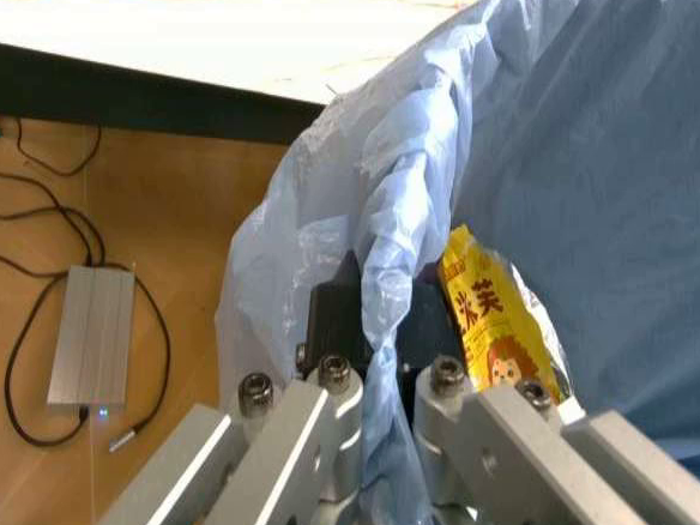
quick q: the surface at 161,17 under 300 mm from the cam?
yes
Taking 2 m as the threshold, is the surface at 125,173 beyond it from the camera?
no
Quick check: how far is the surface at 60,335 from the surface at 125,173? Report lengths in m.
0.44 m
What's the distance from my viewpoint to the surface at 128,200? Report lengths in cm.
108 cm
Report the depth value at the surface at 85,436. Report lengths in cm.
77 cm
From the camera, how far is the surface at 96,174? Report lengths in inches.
42 in
